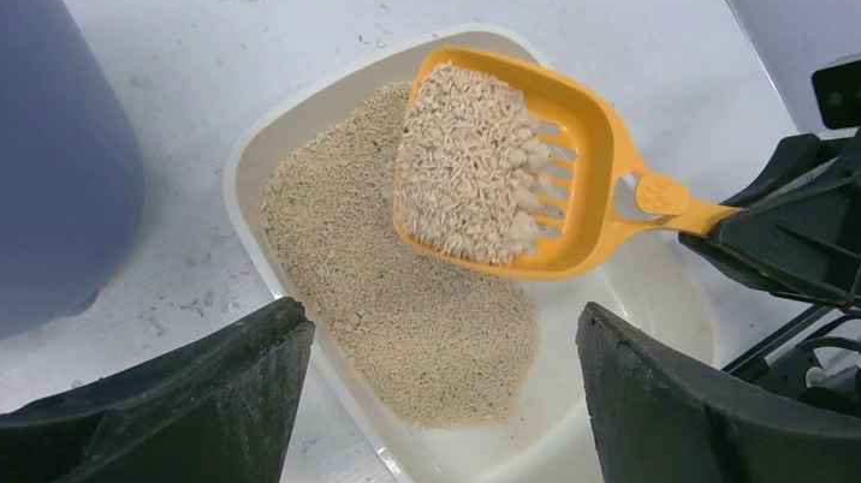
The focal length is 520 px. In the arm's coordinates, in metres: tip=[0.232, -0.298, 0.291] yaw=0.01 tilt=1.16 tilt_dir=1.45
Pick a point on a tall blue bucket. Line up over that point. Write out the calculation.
Tall blue bucket: at (24, 172)
Where the gripper would land: (348, 355)
Offset right in the image: about -0.144 m
Offset up in the image: about 0.055 m
Image right, in the arm's axes = (cos(yaw), sin(yaw)) = (cos(0.01), sin(0.01)) = (1.000, 0.010)
Image up, in the arm's axes = (-sin(yaw), cos(yaw)) = (-0.010, 1.000)
Move = offset right * image right + offset up * image up = -0.144 * (1.000, 0.010) + 0.055 * (-0.010, 1.000) = (-0.145, 0.054) m
New position = tip + move = (0.232, -0.298) + (-0.145, 0.054) = (0.087, -0.244) m
Distance to move = sqrt((-0.145)^2 + 0.054^2) = 0.155 m
Lined up before the move (within 0.02 m)? 0.155 >= 0.02, so no
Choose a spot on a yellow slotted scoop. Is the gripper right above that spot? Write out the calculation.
Yellow slotted scoop: at (593, 136)
Where the gripper would land: (348, 355)
Offset right in the image: about 0.098 m
Offset up in the image: about 0.103 m
Image right, in the arm's axes = (cos(yaw), sin(yaw)) = (cos(0.01), sin(0.01)) = (1.000, 0.010)
Image up, in the arm's axes = (-sin(yaw), cos(yaw)) = (-0.010, 1.000)
Move = offset right * image right + offset up * image up = 0.098 * (1.000, 0.010) + 0.103 * (-0.010, 1.000) = (0.097, 0.104) m
New position = tip + move = (0.232, -0.298) + (0.097, 0.104) = (0.329, -0.194) m
Distance to move = sqrt(0.097^2 + 0.104^2) = 0.142 m
Lined up (within 0.02 m)? 0.142 >= 0.02, so no
